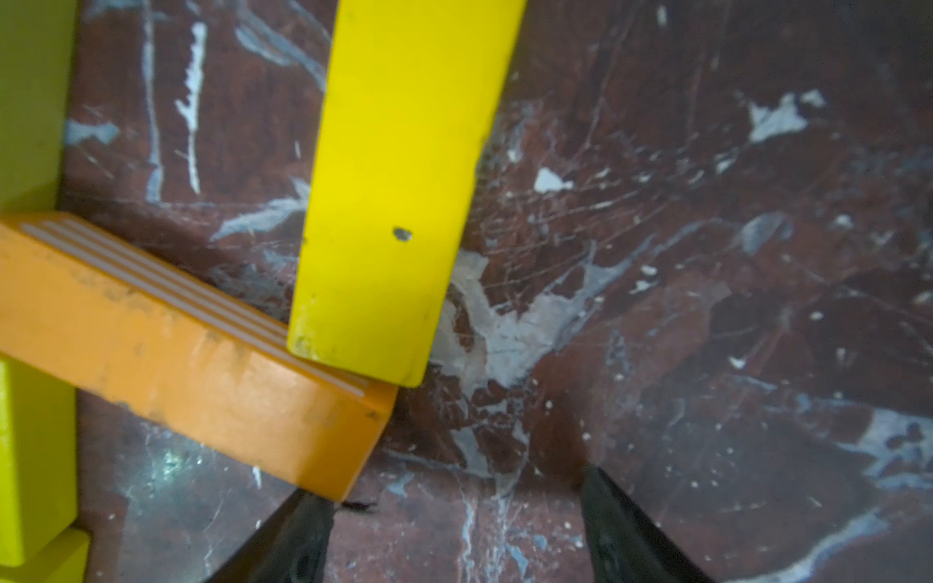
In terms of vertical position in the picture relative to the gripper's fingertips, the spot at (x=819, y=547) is further down.
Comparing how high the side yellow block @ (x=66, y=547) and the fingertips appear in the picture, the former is lower.
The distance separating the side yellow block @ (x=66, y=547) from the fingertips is 11.9 cm.
